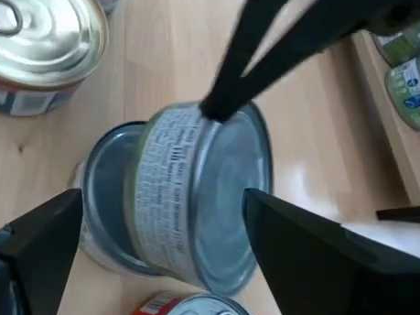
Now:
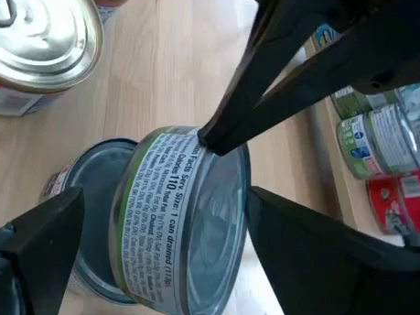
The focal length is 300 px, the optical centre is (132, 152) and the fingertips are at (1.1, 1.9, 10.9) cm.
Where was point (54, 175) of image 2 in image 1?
[78, 163]
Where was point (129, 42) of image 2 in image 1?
[141, 24]
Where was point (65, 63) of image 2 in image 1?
[74, 58]
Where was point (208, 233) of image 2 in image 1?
[222, 199]
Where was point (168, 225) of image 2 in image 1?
[174, 194]
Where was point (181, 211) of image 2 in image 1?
[185, 179]
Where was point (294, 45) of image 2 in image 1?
out of view
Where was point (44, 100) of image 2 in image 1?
[60, 96]
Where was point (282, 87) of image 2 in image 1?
[277, 43]
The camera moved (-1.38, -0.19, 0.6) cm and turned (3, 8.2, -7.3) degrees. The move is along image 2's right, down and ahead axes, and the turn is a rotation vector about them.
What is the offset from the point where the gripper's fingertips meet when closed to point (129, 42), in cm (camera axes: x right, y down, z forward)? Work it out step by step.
Match in image 1: (141, 24)
Lens distortion: small
Corrected for the turn = (141, 24) rotated by (-3, -8.2, 7.3) degrees = (113, 41)
Parallax in x = 113 − 129 = -16 px
Pixels from centre = 113 − 132 = -19 px
Depth = (focal length × move right − pixels from centre × move ahead) / parallax = (300 × (-1.38) − (-19) × 0.6) / (-16) = (-414 − (-11.4)) / (-16) = -402.6 / (-16) = 25.2 cm
Right of the camera = (x − centre x) × depth / focal length = (129 − 132) × 25.2 / 300 = -0.3 cm
Down from the camera = (y − centre y) × depth / focal length = (42 − 152) × 25.2 / 300 = -9.2 cm
From the fingertips = (right, down, depth) − fingertips = (-0.3, -9.2, 25.2) − (1.1, 1.9, 10.9) = (-1.4, -11.1, 14.3) cm
Would closing now pinch that exact spot? no
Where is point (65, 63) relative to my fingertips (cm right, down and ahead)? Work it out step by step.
Match in image 1: (74, 58)
Lens distortion: small
Corrected for the turn = (74, 58) rotated by (-3, -8.2, 7.3) degrees = (41, 62)
Parallax in x = 41 − 65 = -24 px
Pixels from centre = 41 − 132 = -91 px
Depth = (focal length × move right − pixels from centre × move ahead) / parallax = (300 × (-1.38) − (-91) × 0.6) / (-24) = (-414 − (-54.6)) / (-24) = -359.4 / (-24) = 15.0 cm
Right of the camera = (x − centre x) × depth / focal length = (65 − 132) × 15.0 / 300 = -3.4 cm
Down from the camera = (y − centre y) × depth / focal length = (63 − 152) × 15.0 / 300 = -4.5 cm
From the fingertips = (right, down, depth) − fingertips = (-3.4, -4.5, 15.0) − (1.1, 1.9, 10.9) = (-4.5, -6.4, 4.1) cm
Would closing now pinch that exact spot? no
